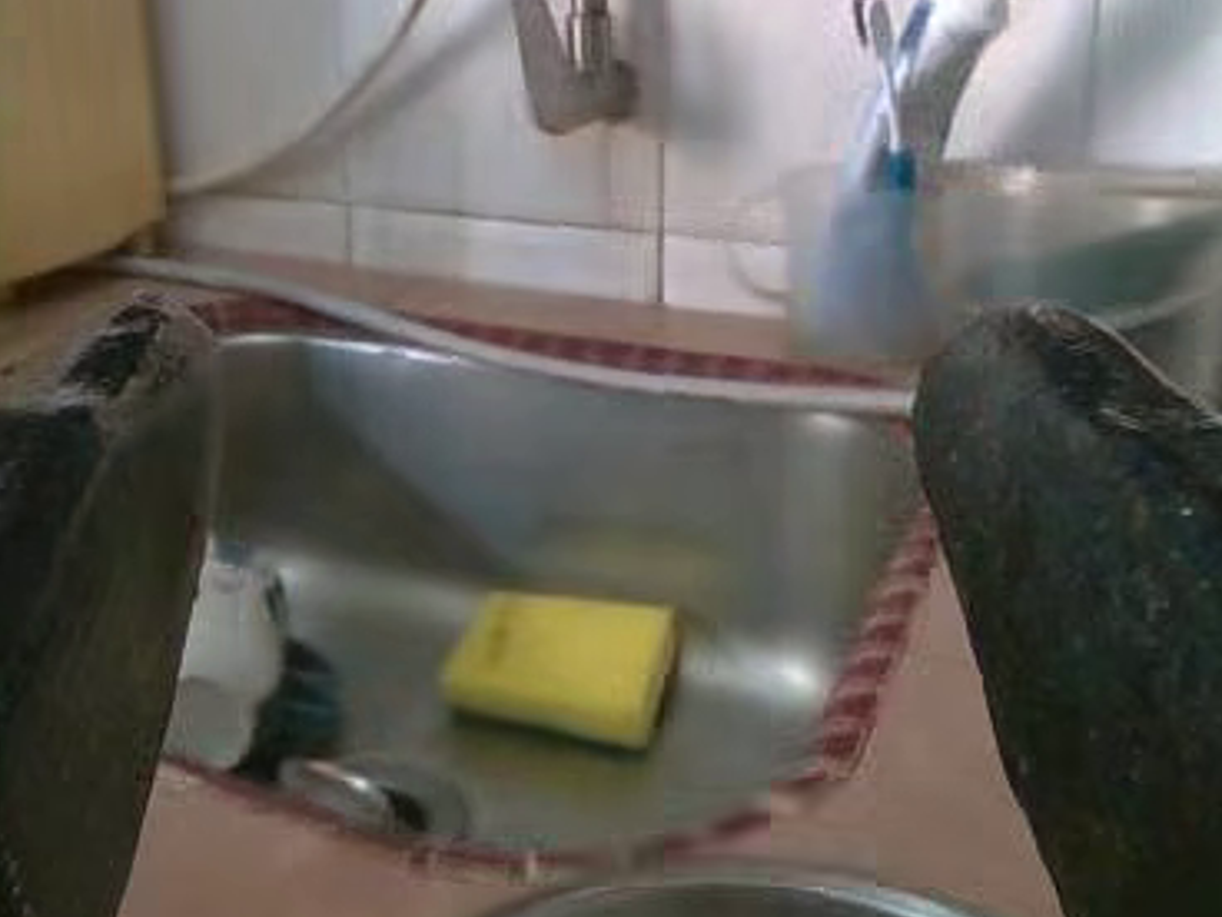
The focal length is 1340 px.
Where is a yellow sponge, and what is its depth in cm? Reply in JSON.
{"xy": [566, 666], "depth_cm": 59.8}
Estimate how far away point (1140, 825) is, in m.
0.07
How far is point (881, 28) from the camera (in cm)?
50.2
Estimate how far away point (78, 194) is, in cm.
71.9
